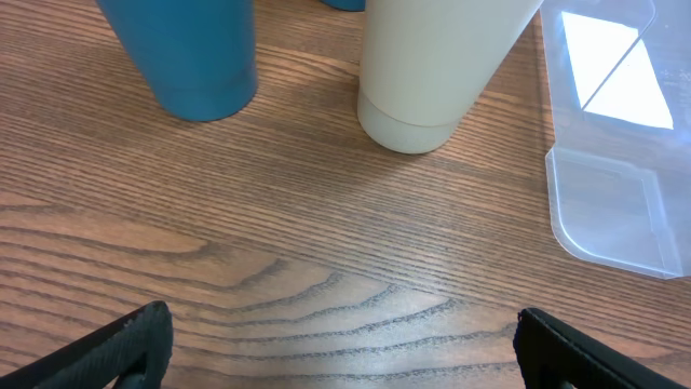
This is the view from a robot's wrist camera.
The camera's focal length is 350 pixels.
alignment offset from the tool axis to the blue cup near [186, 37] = 7.6 cm to the left / 6.7 cm up
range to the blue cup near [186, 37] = 16.6 cm
